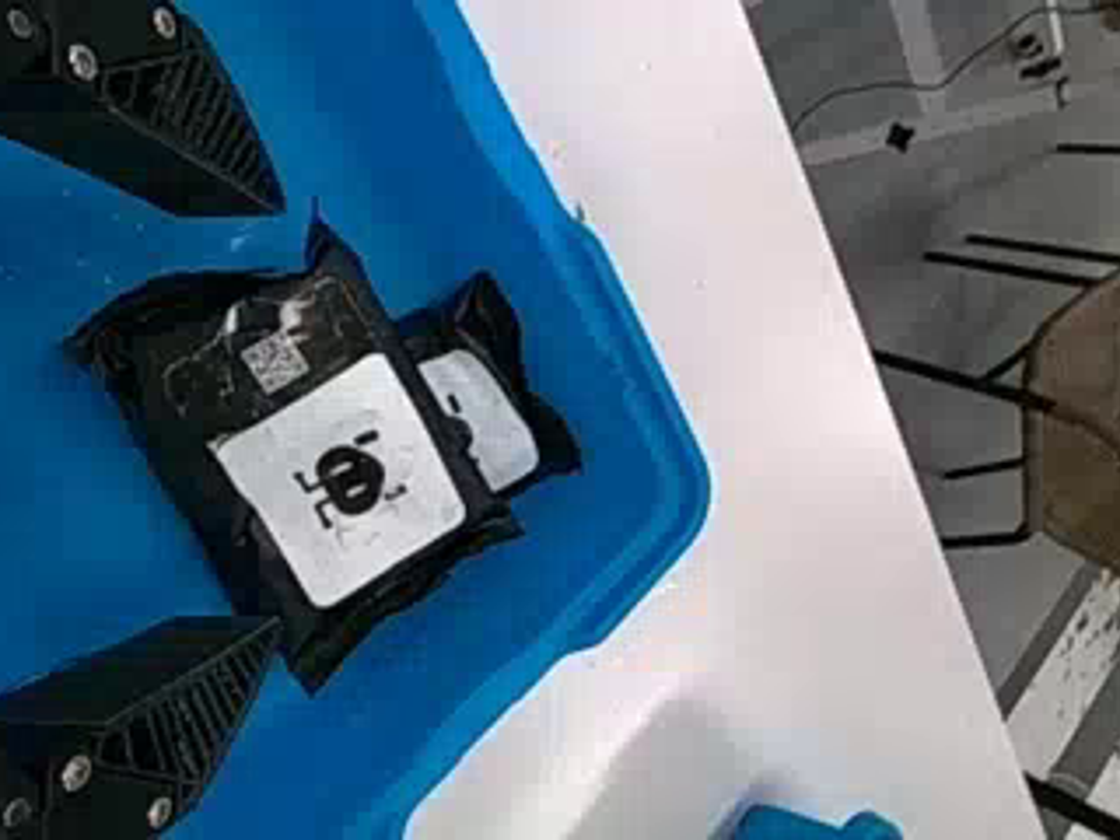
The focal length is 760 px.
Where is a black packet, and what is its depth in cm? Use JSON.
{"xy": [309, 453], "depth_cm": 23.1}
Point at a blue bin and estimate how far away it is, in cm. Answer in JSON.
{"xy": [61, 554], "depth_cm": 23.3}
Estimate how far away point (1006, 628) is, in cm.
214.8
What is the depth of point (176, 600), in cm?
25.3
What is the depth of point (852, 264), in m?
1.643
